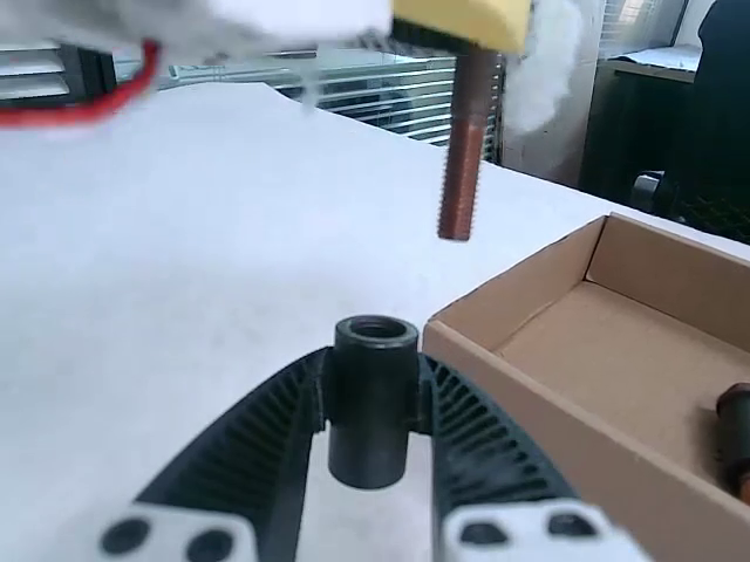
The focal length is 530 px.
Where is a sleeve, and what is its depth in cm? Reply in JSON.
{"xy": [375, 404], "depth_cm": 11.7}
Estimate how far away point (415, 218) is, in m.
0.370
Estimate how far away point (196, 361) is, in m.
0.228
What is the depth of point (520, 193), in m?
0.423
